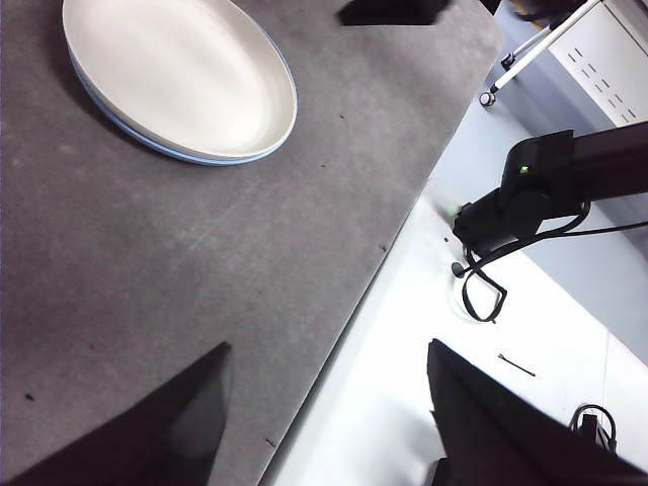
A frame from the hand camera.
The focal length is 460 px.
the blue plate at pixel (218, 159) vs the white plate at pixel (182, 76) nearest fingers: The blue plate
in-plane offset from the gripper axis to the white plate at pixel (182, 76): 13.6 cm left, 6.7 cm up
